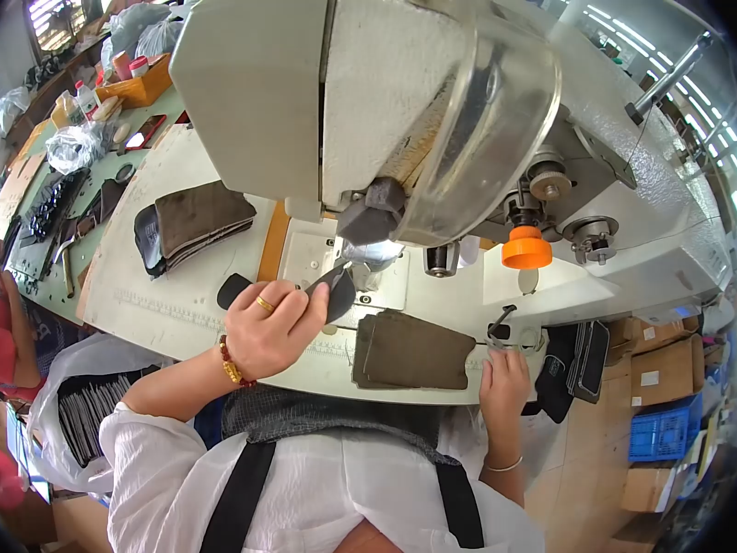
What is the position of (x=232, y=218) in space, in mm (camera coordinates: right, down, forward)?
(-214, -90, 402)

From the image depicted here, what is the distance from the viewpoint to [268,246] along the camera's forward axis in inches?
17.81

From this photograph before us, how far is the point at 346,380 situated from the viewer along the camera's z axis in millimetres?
412

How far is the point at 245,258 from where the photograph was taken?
0.445 metres

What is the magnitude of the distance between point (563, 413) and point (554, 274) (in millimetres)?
372

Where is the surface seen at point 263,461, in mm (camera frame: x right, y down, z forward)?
(-100, 182, 220)

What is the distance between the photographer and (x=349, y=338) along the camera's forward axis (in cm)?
43.8

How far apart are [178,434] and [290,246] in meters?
0.335

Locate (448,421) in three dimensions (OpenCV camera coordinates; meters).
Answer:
(0.309, 0.552, 0.951)

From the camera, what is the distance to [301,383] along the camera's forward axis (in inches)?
15.70

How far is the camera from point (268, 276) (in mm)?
439

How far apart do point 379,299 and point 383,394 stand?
5.97 inches

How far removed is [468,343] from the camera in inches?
17.94

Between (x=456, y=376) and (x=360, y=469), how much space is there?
251 millimetres

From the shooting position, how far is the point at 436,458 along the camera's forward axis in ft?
0.881

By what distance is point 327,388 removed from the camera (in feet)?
1.322
